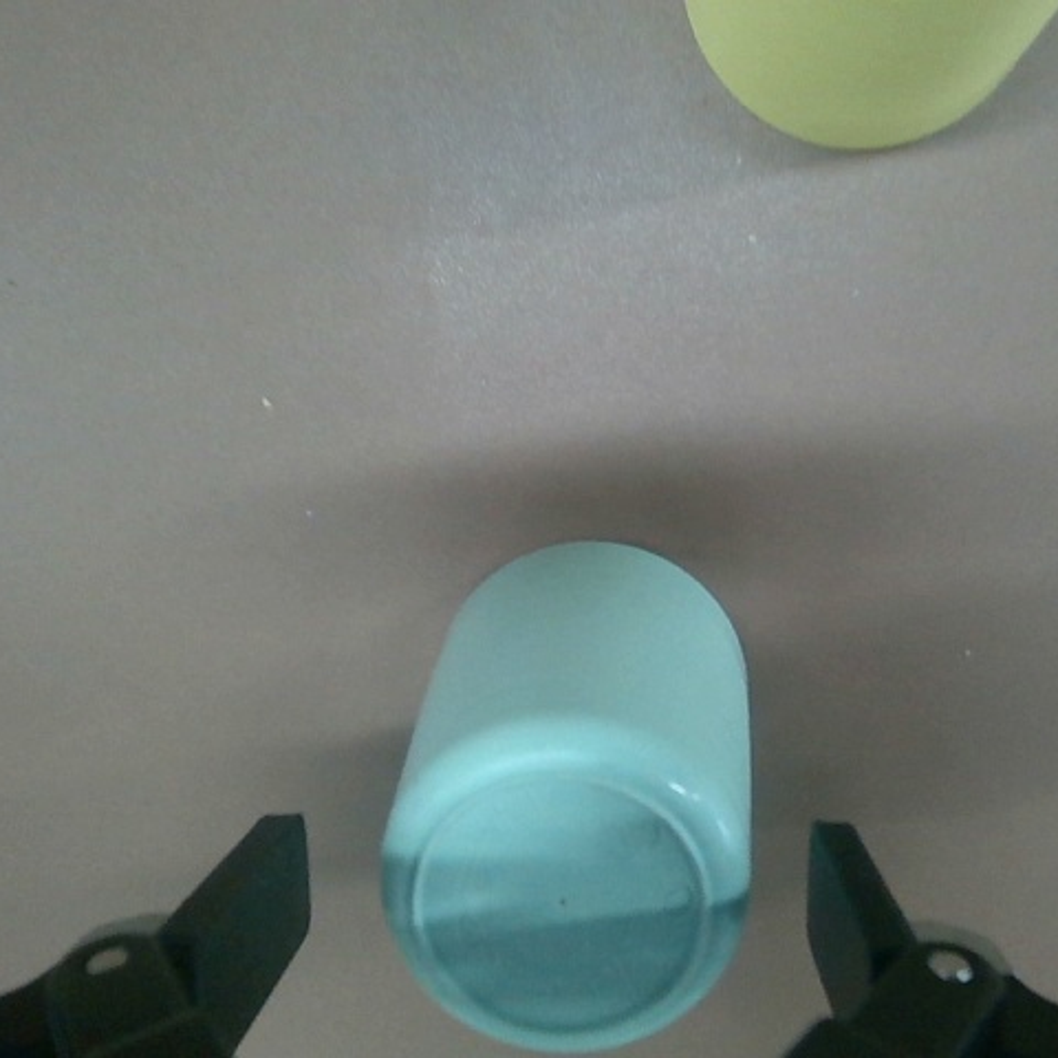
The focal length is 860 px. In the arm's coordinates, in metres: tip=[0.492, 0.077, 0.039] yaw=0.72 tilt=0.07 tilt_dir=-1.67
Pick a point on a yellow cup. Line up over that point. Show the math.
Yellow cup: pixel (834, 71)
Spot straight below the gripper: (566, 842)
Gap right in the picture ≈ 0.050 m
Gap up in the picture ≈ 0.140 m
Picture right, in the arm's axes = (cos(yaw), sin(yaw)) = (cos(0.72), sin(0.72)) = (0.752, 0.659)
Picture up, in the arm's axes = (-sin(yaw), cos(yaw)) = (-0.659, 0.752)
Move = gap right × picture right + gap up × picture up = 0.050 × (0.752, 0.659) + 0.140 × (-0.659, 0.752) = (-0.055, 0.138) m
Goal = tip + move = (0.492, 0.077) + (-0.055, 0.138) = (0.437, 0.215) m
Distance to move = √((-0.055)² + 0.138²) = 0.149 m
Lined up before the move (within 0.02 m)? 0.149 ≥ 0.02, so no
